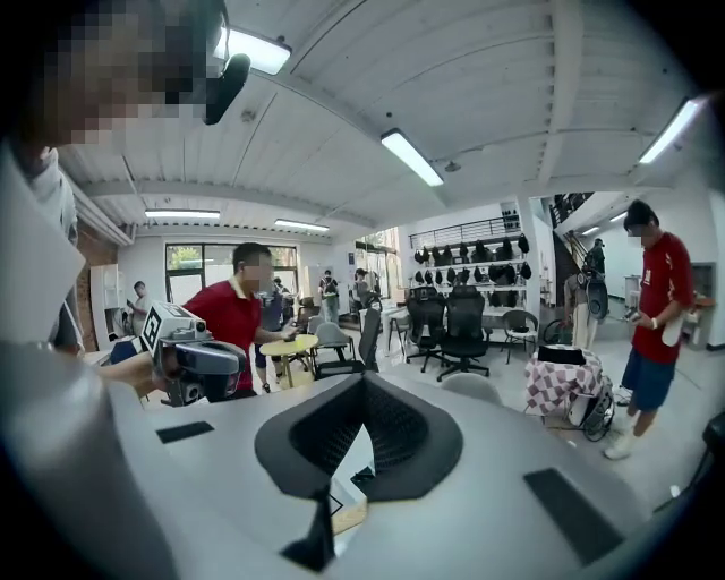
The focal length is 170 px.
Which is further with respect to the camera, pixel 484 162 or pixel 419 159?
pixel 484 162

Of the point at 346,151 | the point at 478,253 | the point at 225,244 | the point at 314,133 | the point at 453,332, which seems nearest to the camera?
the point at 314,133

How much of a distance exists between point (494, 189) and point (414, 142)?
207.7 centimetres

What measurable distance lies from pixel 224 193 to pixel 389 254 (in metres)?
4.068

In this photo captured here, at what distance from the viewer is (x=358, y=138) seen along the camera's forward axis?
1.555 meters

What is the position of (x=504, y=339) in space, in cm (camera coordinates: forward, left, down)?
(222.9, -226.0, 79.1)

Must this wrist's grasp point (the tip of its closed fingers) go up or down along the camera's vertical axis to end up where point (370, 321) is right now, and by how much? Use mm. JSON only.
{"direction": "down", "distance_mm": 227}

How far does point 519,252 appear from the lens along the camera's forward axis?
2111 millimetres

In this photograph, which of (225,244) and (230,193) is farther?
(225,244)

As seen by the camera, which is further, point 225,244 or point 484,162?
point 225,244

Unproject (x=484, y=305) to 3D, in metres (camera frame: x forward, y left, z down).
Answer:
(2.014, -1.620, 0.207)

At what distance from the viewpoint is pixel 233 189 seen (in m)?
2.032

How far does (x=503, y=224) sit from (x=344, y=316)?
4.610 m

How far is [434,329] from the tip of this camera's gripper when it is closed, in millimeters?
2248

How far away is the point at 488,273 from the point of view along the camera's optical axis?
8.010 ft

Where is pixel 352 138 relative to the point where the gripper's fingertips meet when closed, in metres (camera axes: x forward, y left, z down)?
(1.439, 0.107, -1.738)

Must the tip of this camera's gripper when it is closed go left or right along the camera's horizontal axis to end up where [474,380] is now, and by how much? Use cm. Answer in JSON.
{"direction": "right", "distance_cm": 52.1}

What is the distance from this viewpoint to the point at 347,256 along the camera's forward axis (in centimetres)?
508.9

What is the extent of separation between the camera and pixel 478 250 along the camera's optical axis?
99.30 inches

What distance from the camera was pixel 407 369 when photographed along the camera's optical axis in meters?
2.255

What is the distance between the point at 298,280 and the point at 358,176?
335.2 cm

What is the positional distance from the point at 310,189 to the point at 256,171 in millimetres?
931

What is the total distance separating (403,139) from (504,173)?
2135mm

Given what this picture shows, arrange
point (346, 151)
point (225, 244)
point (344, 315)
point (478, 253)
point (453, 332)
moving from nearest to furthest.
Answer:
point (346, 151) → point (453, 332) → point (478, 253) → point (225, 244) → point (344, 315)

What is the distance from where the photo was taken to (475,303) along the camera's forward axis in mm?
2043

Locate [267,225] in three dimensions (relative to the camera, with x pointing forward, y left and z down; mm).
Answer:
(3829, 2382, -1599)

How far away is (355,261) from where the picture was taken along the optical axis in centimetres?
497.8
